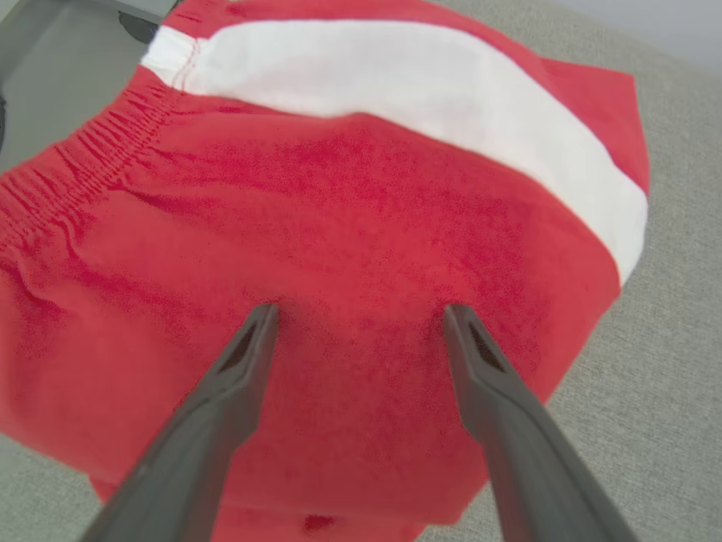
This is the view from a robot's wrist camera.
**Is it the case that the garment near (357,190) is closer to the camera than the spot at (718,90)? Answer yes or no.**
Yes

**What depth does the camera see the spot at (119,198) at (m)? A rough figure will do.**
Around 0.11m

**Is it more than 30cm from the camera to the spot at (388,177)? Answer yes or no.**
No

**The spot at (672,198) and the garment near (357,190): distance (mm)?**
Around 194mm

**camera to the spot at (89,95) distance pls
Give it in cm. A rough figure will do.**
Around 56cm

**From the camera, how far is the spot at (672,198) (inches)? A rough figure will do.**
Around 9in

